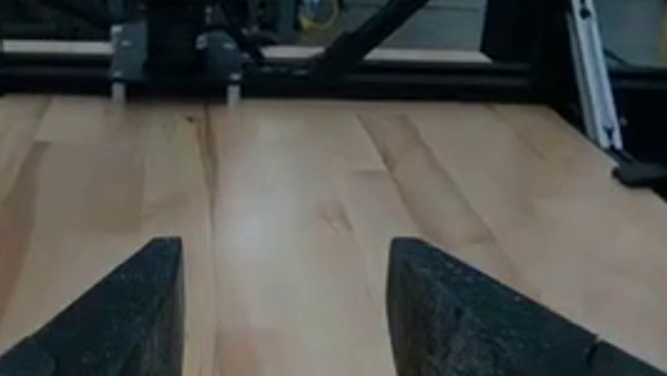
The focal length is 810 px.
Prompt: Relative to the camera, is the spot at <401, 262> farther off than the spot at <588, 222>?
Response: no

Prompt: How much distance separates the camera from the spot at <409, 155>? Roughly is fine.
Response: 66 cm

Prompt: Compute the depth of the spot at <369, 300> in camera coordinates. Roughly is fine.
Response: 46 cm

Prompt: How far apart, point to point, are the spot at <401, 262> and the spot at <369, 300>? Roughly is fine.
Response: 37 cm

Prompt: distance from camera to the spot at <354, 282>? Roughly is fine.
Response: 48 cm

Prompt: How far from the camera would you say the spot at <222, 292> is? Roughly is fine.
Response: 45 cm

